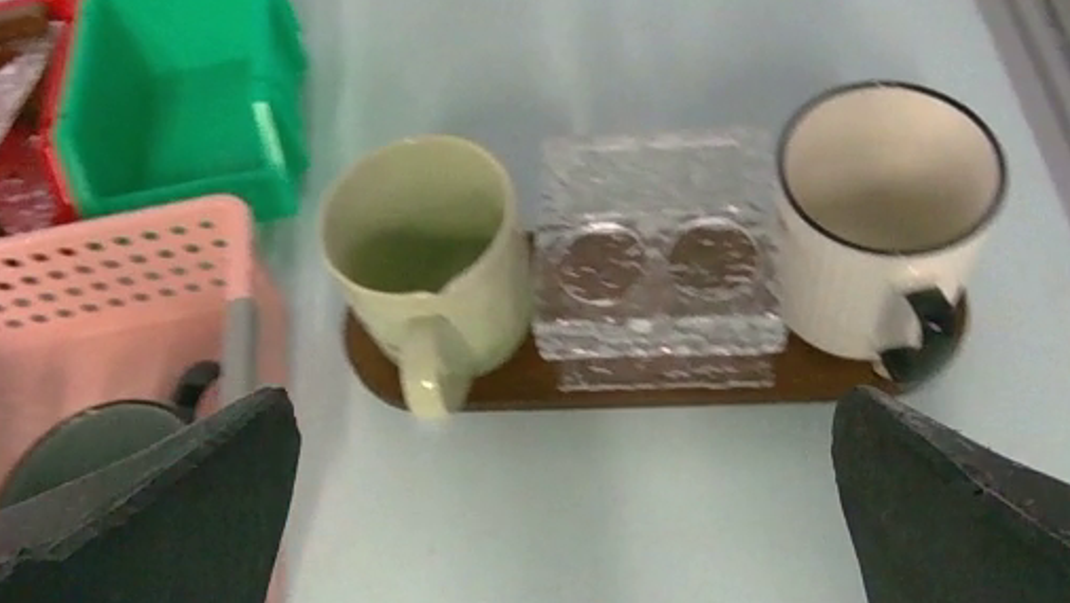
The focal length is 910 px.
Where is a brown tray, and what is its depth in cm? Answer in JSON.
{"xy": [815, 377], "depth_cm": 42.3}
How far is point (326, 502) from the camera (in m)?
0.445
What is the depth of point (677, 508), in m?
0.422
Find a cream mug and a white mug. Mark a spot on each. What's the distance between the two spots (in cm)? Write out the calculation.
Cream mug: pixel (421, 240), depth ≈ 44.7 cm
White mug: pixel (889, 159), depth ≈ 40.1 cm
Offset in the image plane ≈ 21.6 cm
Depth offset = 44.7 − 40.1 = 4.6 cm
Distance = √(offset in the image plane² + depth offset²) = √(21.6² + 4.6²) = 22.1 cm
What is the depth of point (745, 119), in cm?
53.9
